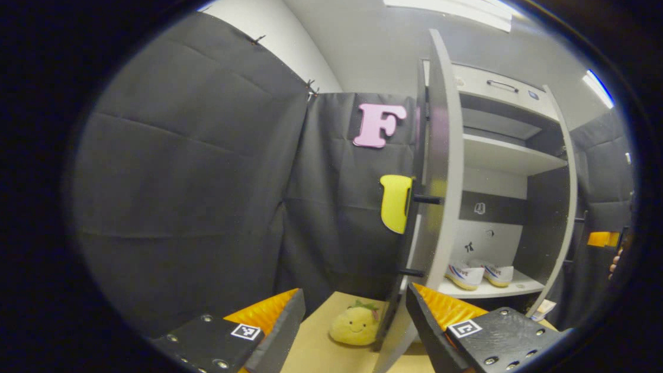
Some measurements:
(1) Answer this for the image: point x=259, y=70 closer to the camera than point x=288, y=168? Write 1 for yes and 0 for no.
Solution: 1
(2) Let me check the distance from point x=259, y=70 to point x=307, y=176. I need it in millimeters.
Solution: approx. 765 mm
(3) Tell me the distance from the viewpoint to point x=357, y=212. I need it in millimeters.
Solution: approx. 998 mm
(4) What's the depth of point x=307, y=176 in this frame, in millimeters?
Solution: approx. 1120 mm
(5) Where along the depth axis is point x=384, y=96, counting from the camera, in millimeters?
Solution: approx. 1087 mm
